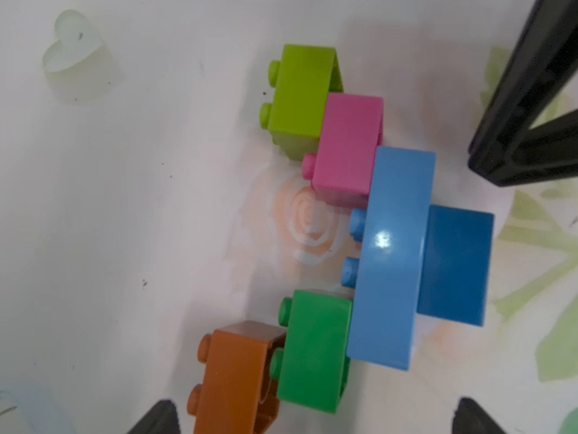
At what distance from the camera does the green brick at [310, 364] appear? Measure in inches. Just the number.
4.8
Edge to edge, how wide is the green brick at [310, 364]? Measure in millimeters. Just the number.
21
